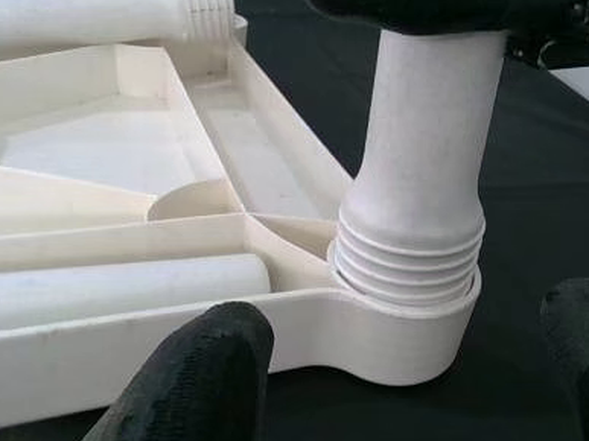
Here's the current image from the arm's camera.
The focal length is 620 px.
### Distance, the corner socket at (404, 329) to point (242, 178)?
roughly 16.6 cm

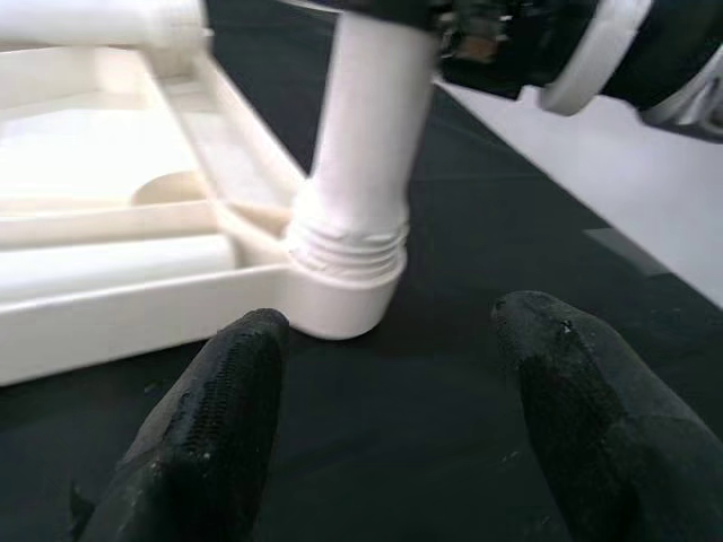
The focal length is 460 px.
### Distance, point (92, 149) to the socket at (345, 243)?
roughly 20.9 cm

